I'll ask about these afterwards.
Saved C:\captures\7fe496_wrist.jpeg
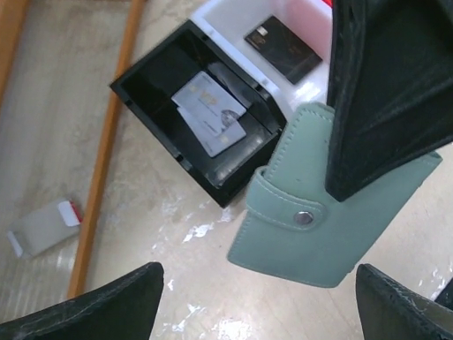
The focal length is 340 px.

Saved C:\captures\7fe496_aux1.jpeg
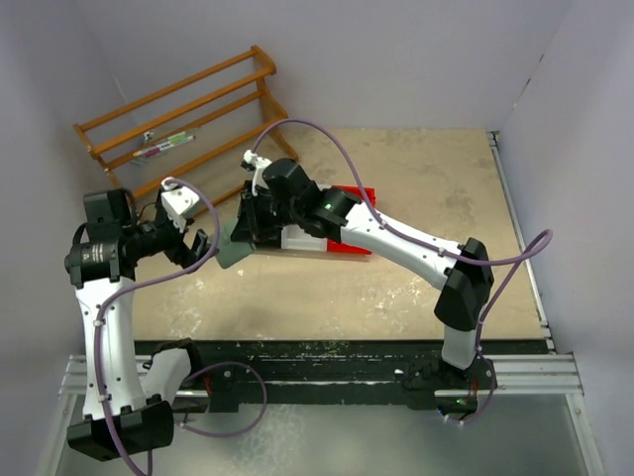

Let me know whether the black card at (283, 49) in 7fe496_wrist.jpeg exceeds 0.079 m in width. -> no
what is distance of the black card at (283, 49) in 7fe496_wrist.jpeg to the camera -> about 0.456 m
